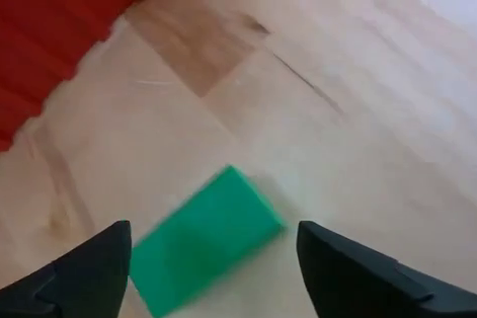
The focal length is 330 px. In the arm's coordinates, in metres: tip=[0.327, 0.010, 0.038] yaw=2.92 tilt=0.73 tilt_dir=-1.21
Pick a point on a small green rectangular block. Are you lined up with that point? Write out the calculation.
Small green rectangular block: at (205, 241)
Going straight down, the gripper lands at: (237, 240)
Offset right in the picture ≈ -0.013 m
Offset up in the picture ≈ 0.000 m
Picture right, in the arm's axes = (cos(yaw), sin(yaw)) = (cos(2.92), sin(2.92)) = (-0.976, 0.220)
Picture up, in the arm's axes = (-sin(yaw), cos(yaw)) = (-0.220, -0.976)
Move = offset right × picture right + offset up × picture up = -0.013 × (-0.976, 0.220) + 0.000 × (-0.220, -0.976) = (0.013, -0.003) m
Target = tip + move = (0.327, 0.010) + (0.013, -0.003) = (0.340, 0.007) m
Distance to move = √(0.013² + (-0.003)²) = 0.013 m
Lined up (within 0.02 m)? 0.013 < 0.02, so yes
